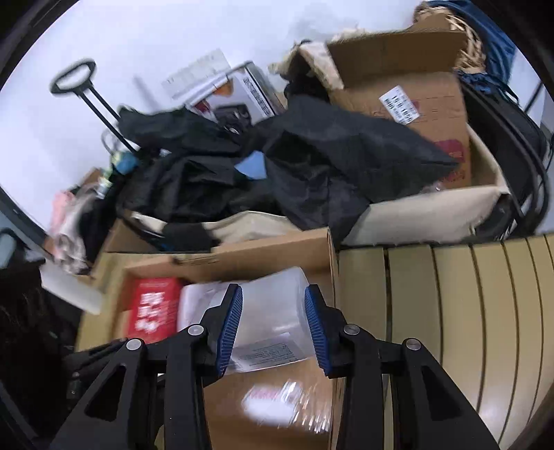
> Estimate the distance from the camera to the spot at (289, 411).
15 cm
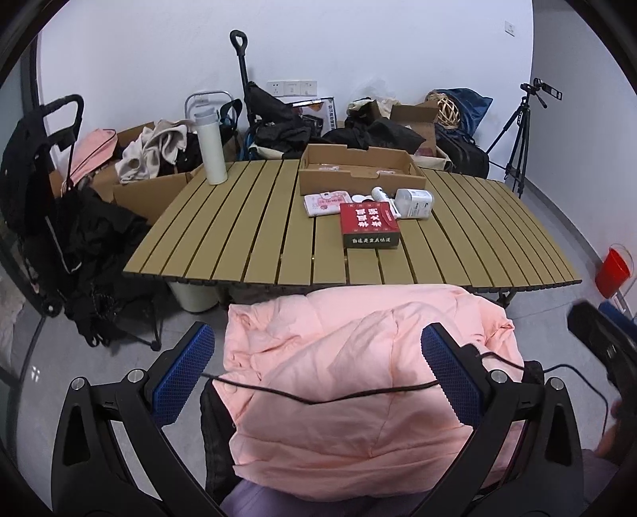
> Estimate the distance from the camera to the spot at (244, 244).
45 cm
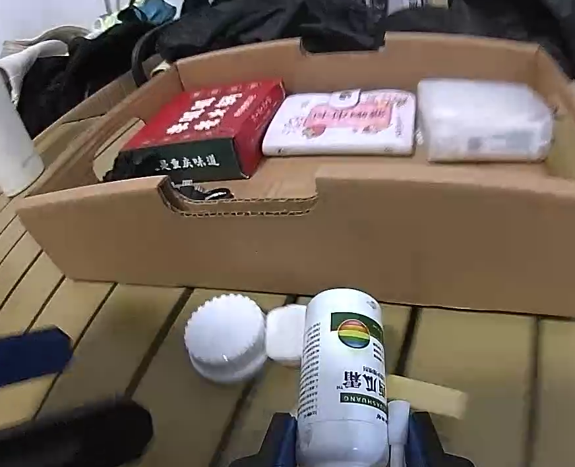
> Estimate the distance from the camera to the spot at (548, 76).
21 cm
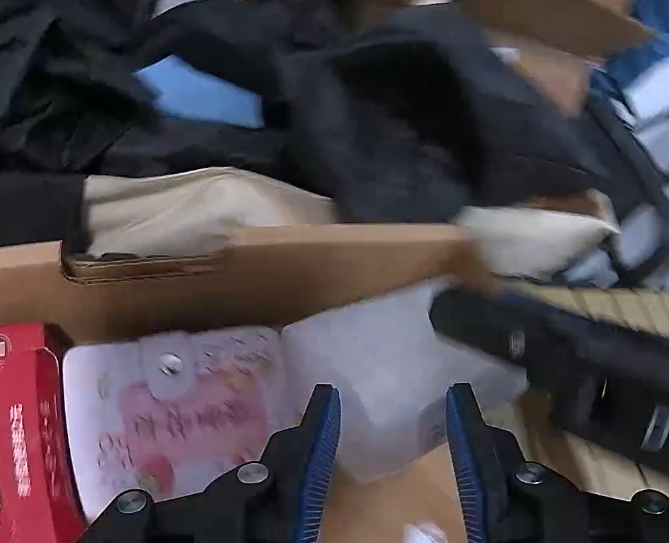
> Estimate the distance from the camera to the spot at (600, 271).
36 cm
